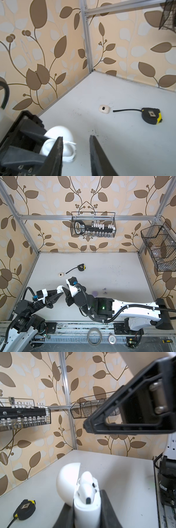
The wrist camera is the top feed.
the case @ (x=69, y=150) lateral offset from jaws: Left by 8 mm
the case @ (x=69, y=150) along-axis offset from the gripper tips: 20 mm
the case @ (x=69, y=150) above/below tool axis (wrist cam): Down by 46 mm
